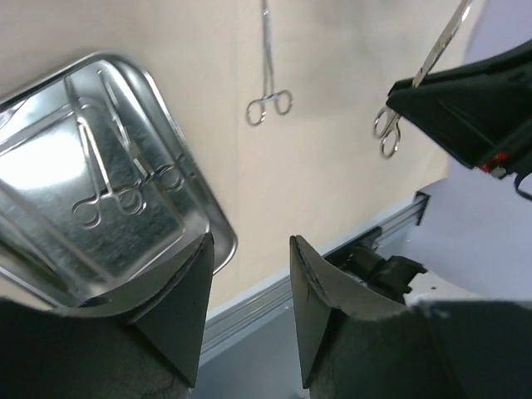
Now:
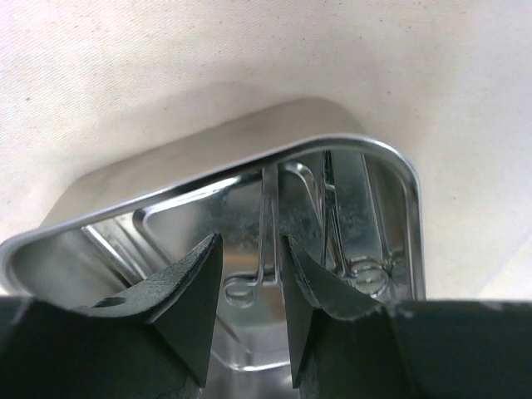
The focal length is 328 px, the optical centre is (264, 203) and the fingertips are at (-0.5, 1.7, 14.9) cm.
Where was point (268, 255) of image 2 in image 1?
[98, 174]
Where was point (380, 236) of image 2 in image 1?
[163, 143]
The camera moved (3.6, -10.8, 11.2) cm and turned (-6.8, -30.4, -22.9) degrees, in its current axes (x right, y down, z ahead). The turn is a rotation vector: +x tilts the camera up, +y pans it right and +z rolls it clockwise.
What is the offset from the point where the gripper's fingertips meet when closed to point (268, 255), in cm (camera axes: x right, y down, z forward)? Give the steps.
In image 1: (98, 174)
Lens distortion: small
Corrected for the turn = (98, 174) rotated by (6.8, 30.4, 22.9) degrees = (308, 114)
Shift in y = 114 - 255 = -141 px
Pixels from centre = 114 - 203 = -89 px
Depth = (focal length * move down - pixels from centre * move ahead) / shift = (328 * (-10.8) - (-89) * 11.2) / (-141) = (-3542.4 - (-996.8)) / (-141) = -2545.6 / (-141) = 18.1 cm
Right of the camera = (x - centre x) * depth / focal length = (268 - 264) * 18.1 / 328 = 0.2 cm
Down from the camera = (y - centre y) * depth / focal length = (255 - 203) * 18.1 / 328 = 2.9 cm
Offset = (right, down, depth) - fingertips = (0.2, 2.9, 18.1) - (-0.5, 1.7, 14.9) = (0.7, 1.2, 3.2) cm
Is that point where the fingertips would close? no
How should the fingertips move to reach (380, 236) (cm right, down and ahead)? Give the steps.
In image 1: (163, 143)
Lens distortion: small
Corrected for the turn = (163, 143) rotated by (6.8, 30.4, 22.9) degrees = (378, 101)
Shift in y = 101 - 236 = -135 px
Pixels from centre = 101 - 203 = -102 px
Depth = (focal length * move down - pixels from centre * move ahead) / shift = (328 * (-10.8) - (-102) * 11.2) / (-135) = (-3542.4 - (-1142.4)) / (-135) = -2400 / (-135) = 17.8 cm
Right of the camera = (x - centre x) * depth / focal length = (380 - 264) * 17.8 / 328 = 6.3 cm
Down from the camera = (y - centre y) * depth / focal length = (236 - 203) * 17.8 / 328 = 1.8 cm
Offset = (right, down, depth) - fingertips = (6.3, 1.8, 17.8) - (-0.5, 1.7, 14.9) = (6.8, 0.1, 2.9) cm
Is that point where the fingertips would close? no
